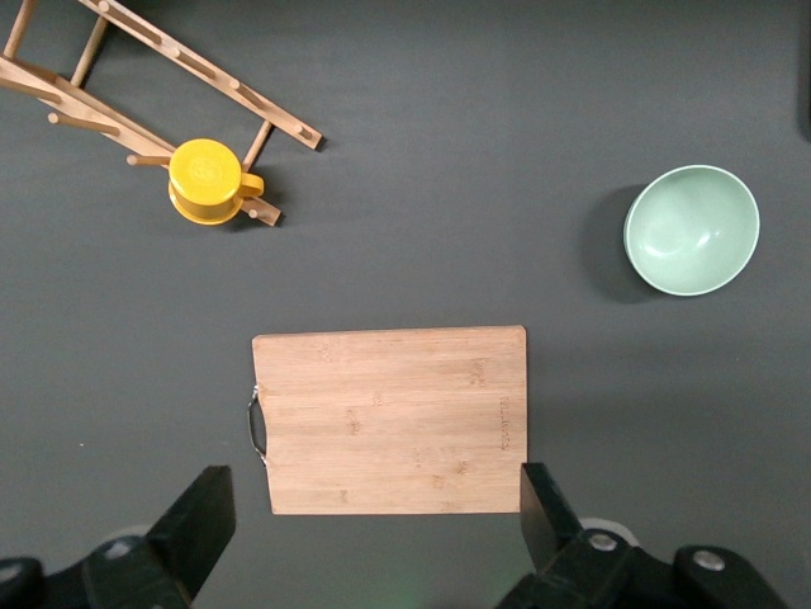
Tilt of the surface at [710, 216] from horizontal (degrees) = 33
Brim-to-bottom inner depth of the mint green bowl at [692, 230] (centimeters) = 3.9
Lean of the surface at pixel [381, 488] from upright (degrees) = 90
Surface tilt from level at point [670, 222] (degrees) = 4
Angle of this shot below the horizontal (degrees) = 80
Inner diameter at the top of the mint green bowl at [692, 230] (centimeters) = 12.1
